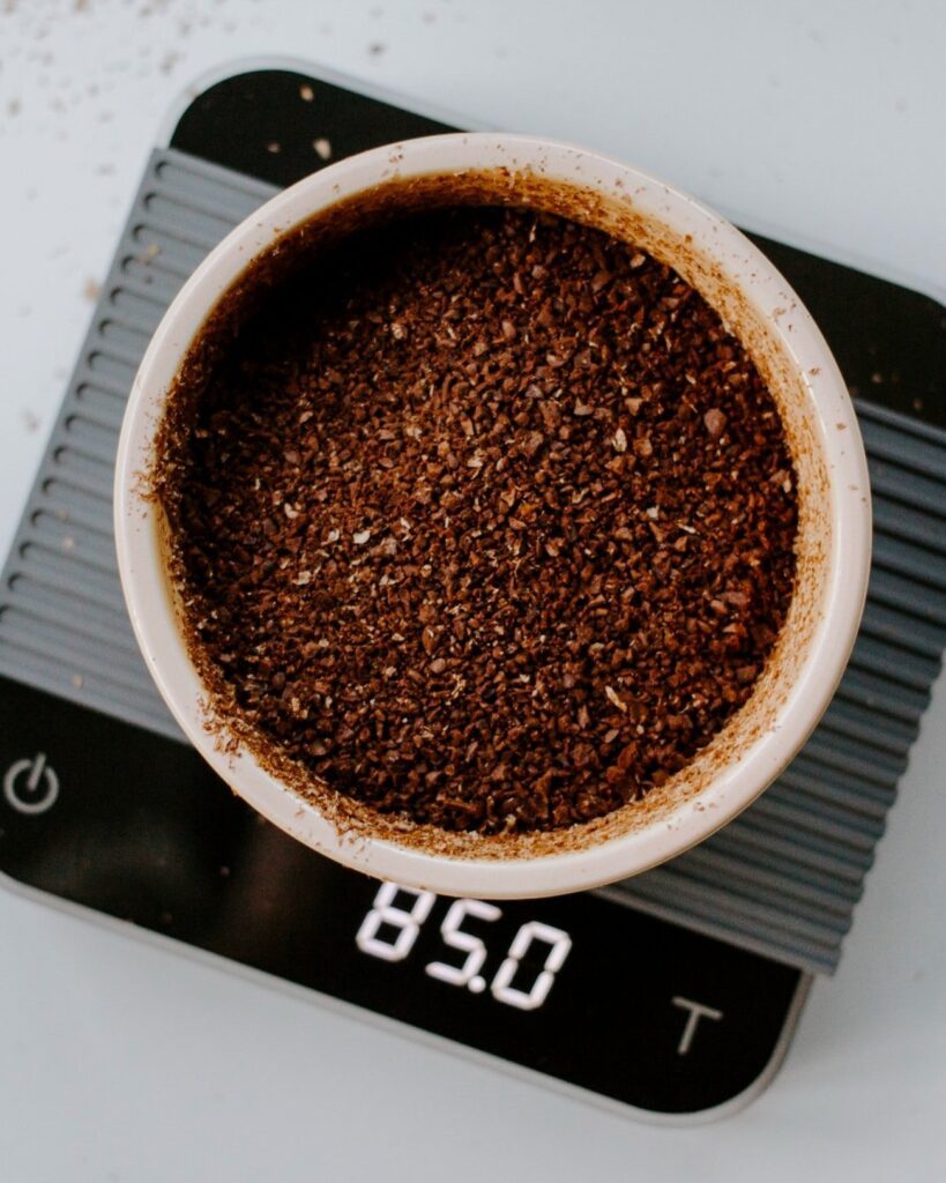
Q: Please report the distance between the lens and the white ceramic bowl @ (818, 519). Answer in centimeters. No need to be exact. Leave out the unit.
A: 23
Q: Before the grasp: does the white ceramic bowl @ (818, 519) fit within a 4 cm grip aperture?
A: No
